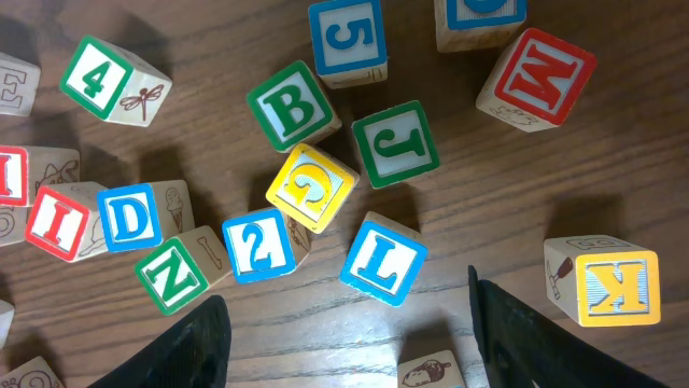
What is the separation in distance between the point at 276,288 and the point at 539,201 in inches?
5.58

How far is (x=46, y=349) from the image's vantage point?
21.3 centimetres

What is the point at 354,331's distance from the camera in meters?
0.186

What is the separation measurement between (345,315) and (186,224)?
0.319 feet

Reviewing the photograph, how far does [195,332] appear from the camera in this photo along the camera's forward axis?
81 mm

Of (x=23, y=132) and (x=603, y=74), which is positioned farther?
(x=23, y=132)

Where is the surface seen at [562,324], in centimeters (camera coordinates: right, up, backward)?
(11.0, -6.6, -17.2)

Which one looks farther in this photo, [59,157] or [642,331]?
[59,157]

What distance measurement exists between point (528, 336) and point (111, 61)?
0.631ft

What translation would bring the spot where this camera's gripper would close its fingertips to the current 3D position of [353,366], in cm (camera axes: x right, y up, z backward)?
(0.7, -5.9, -9.3)

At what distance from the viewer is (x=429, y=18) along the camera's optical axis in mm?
168

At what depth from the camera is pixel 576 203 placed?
0.166 meters

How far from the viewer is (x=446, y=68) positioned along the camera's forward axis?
0.554 ft

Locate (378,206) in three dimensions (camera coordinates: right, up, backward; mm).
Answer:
(19, -7, -179)

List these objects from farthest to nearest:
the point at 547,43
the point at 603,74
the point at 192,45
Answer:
the point at 192,45
the point at 603,74
the point at 547,43

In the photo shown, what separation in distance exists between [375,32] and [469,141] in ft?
0.227

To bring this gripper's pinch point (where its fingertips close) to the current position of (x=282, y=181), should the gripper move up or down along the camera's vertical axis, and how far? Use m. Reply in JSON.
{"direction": "up", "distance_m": 0.040}

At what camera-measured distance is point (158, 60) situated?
18.9cm

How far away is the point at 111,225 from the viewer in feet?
0.545

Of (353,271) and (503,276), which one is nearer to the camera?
(353,271)

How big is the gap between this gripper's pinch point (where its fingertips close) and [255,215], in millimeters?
77

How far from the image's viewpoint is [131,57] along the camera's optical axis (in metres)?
0.175

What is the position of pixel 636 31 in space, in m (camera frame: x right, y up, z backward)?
(0.134, 0.073, -0.157)

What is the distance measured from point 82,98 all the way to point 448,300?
20.4 cm

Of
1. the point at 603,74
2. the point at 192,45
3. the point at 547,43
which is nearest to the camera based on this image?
the point at 547,43

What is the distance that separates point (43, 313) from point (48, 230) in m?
0.078

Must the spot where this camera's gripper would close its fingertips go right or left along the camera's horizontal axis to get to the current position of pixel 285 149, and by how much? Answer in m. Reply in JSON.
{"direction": "left", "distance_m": 0.024}
